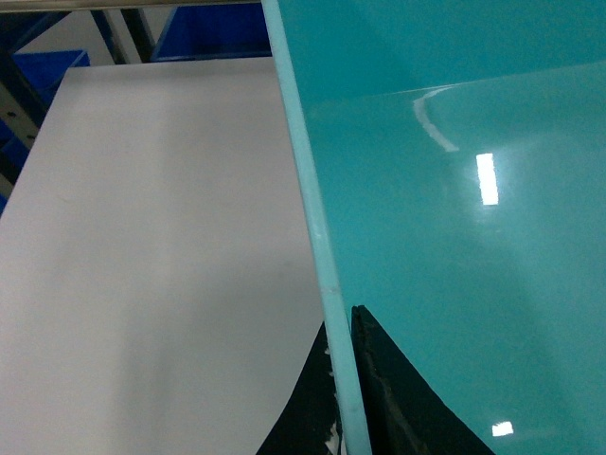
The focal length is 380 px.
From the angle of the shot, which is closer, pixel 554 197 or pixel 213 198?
pixel 554 197

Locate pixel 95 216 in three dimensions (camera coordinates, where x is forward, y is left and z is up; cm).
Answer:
(35.5, 19.8, 1.8)

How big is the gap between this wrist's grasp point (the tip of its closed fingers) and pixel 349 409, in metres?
0.034

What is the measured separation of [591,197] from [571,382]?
0.283 ft

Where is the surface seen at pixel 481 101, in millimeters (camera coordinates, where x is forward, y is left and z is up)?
(196, -87, 69)

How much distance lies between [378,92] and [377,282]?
9.7cm

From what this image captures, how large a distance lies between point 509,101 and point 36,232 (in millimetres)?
386

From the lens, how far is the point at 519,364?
0.158 metres

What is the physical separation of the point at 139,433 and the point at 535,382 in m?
0.243

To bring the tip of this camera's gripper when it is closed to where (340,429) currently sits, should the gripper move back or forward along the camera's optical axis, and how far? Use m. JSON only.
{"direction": "back", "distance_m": 0.032}

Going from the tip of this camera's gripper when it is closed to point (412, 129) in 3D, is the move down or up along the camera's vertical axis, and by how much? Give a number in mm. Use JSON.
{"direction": "up", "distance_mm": 76}

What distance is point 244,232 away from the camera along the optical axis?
0.342m

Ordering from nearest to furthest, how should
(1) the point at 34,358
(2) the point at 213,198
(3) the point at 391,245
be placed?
1. (3) the point at 391,245
2. (1) the point at 34,358
3. (2) the point at 213,198

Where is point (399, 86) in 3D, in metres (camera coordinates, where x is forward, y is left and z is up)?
(0.194, -0.045, 0.076)

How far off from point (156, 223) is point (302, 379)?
0.312 meters

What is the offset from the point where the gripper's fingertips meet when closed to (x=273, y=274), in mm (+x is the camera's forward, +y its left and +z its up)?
(220, 39, -9)

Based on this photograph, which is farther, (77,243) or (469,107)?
(77,243)

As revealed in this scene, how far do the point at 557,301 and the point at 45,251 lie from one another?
37.8cm

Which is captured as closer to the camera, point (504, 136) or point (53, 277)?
point (504, 136)

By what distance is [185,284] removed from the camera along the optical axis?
0.316m

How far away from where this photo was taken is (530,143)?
0.189 m

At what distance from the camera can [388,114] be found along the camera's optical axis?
0.633 ft

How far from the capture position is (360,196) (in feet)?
0.590

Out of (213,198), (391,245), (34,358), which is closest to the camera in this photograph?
(391,245)

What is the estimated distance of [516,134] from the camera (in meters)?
0.191

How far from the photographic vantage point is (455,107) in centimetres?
19.4

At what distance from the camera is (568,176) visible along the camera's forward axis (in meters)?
0.185
